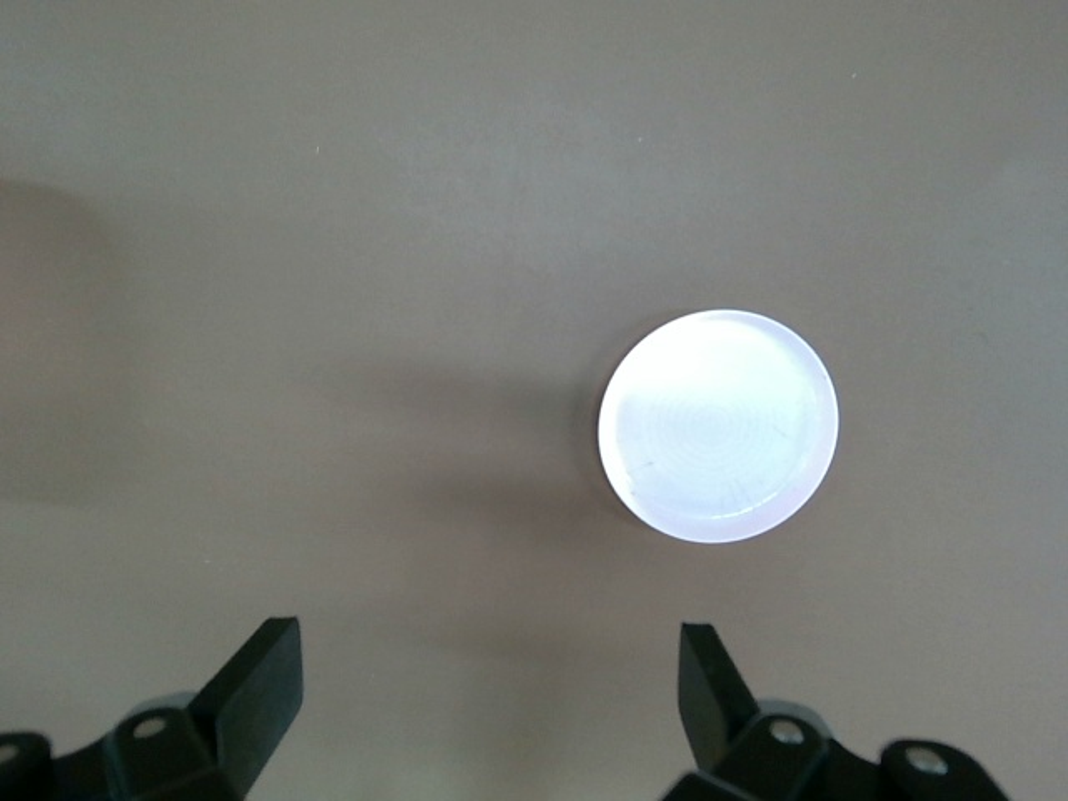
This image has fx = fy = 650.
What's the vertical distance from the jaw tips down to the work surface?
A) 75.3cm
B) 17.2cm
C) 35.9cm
C) 35.9cm
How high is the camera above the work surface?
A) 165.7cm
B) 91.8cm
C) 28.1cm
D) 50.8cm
D) 50.8cm
